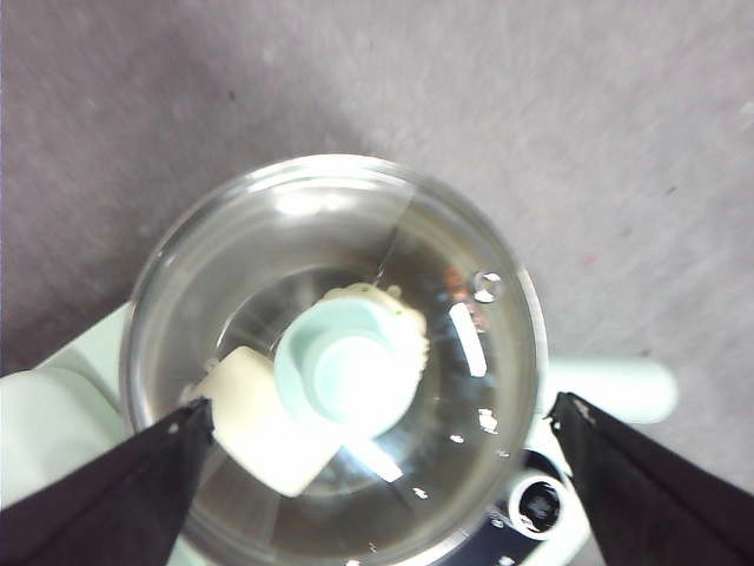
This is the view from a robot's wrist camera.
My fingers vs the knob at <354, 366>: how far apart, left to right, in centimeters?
1.1 cm left, roughly.
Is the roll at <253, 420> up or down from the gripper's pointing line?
It's down.
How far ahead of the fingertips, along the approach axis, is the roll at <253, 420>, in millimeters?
72 mm forward.
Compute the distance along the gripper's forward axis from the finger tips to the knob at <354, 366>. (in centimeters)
Approximately 3.8 cm.
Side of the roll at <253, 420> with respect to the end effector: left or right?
Should be left.
